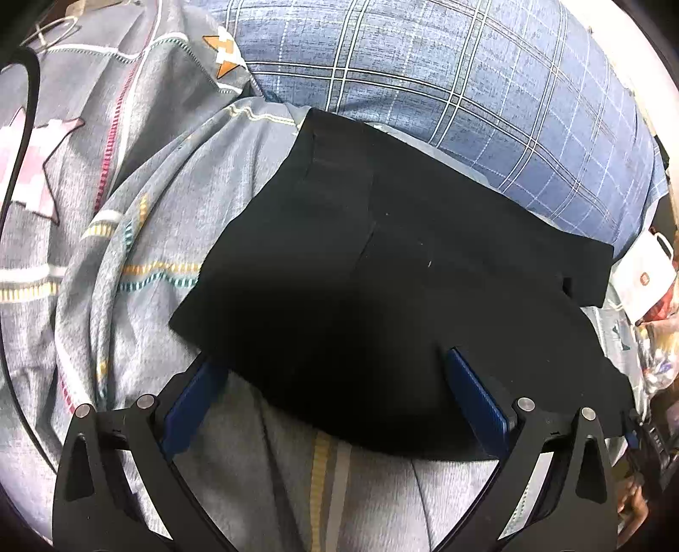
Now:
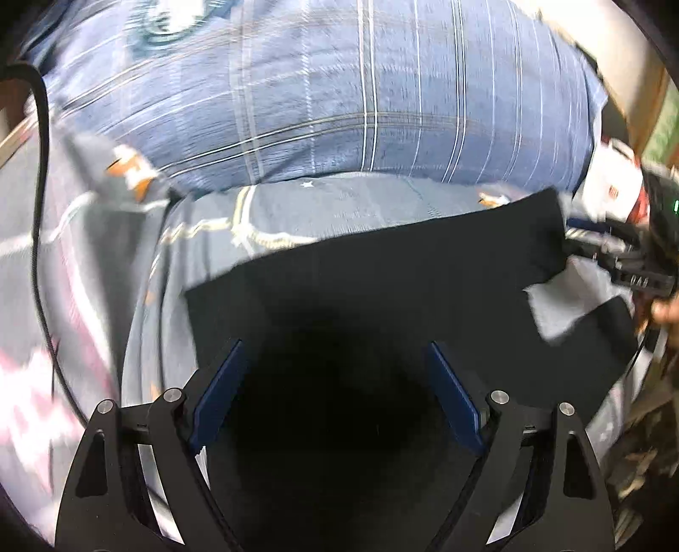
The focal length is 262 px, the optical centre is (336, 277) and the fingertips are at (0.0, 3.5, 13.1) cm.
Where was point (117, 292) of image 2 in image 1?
[161, 121]
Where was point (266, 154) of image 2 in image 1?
[351, 88]
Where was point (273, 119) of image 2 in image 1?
[370, 60]
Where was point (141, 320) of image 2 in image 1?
[172, 149]
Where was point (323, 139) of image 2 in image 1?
[406, 96]
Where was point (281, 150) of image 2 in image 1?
[365, 89]
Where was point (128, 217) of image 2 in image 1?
[203, 79]
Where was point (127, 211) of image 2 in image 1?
[205, 73]
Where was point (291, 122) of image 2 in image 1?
[385, 69]
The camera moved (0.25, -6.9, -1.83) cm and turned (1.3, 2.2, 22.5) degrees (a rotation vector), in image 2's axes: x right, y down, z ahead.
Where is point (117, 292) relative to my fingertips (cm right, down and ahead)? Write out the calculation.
Same point in image 1: (161, 121)
Lens distortion: too large to triangulate
Depth ≈ 15.7 cm
Right of the camera ≈ -17.8 cm
Down from the camera ≈ 1.2 cm
Offset = (right, down, depth) - fingertips = (-17.8, 1.2, 15.7) - (0.0, 3.5, 13.1) = (-17.8, -2.3, 2.6) cm
Between the fingers? no
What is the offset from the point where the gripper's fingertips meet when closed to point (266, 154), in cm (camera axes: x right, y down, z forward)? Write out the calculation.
Same point in image 1: (351, 88)
Lens distortion: too large to triangulate
Depth ≈ 29.2 cm
Right of the camera ≈ -8.7 cm
Down from the camera ≈ -15.3 cm
Offset = (right, down, depth) - fingertips = (-8.7, -15.3, 29.2) - (0.0, 3.5, 13.1) = (-8.7, -18.8, 16.1) cm
Between the fingers? no
